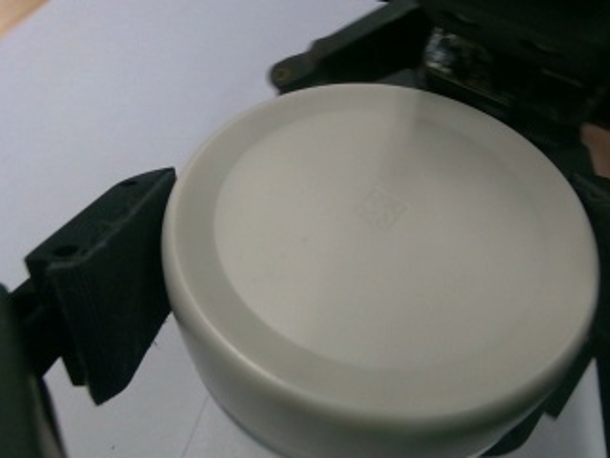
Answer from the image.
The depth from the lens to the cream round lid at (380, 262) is 7.4 cm.
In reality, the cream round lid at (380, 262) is 7.8 cm wide.
